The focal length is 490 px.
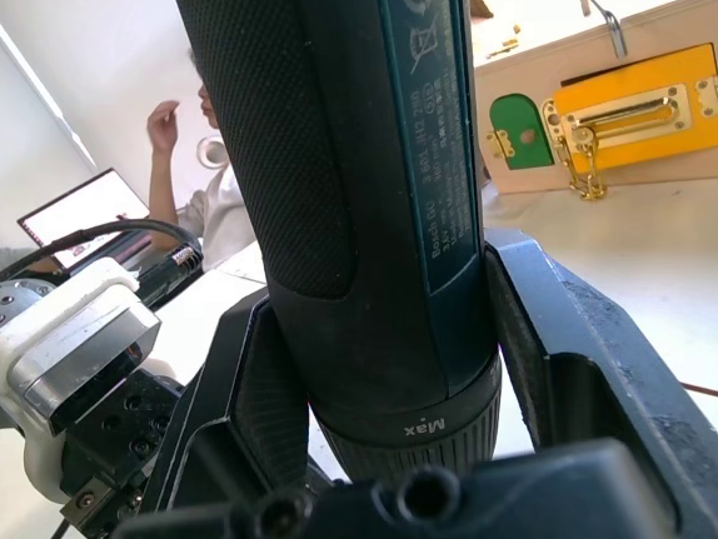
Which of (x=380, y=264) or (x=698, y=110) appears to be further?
(x=698, y=110)

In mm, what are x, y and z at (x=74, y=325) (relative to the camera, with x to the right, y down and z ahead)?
(-82, 16, 138)

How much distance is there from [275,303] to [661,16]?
0.368 meters

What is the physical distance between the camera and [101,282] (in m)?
0.146

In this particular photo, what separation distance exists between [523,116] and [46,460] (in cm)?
41.4

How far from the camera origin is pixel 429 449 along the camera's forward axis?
0.084 metres

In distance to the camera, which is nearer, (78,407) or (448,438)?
(448,438)

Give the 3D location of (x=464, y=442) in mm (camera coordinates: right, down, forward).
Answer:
(18, 30, 86)

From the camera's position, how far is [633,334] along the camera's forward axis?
0.062 m

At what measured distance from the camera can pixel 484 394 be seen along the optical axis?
0.277 feet

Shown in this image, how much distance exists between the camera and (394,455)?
0.275 ft

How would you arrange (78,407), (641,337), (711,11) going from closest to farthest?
(641,337) → (78,407) → (711,11)

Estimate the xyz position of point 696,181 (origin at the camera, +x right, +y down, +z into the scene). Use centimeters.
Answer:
(25.8, -6.7, 37.7)

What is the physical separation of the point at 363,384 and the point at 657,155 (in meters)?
0.388

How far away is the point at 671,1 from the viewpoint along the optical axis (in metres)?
0.313

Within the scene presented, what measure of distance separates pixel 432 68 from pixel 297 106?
0.017 metres

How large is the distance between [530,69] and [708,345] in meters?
0.253

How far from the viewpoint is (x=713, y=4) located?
30.4 centimetres

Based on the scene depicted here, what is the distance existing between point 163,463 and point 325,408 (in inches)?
1.17

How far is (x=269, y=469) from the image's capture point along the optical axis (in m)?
0.067

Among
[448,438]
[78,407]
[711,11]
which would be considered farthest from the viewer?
[711,11]

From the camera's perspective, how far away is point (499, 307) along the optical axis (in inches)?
2.98

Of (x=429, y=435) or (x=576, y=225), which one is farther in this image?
(x=576, y=225)
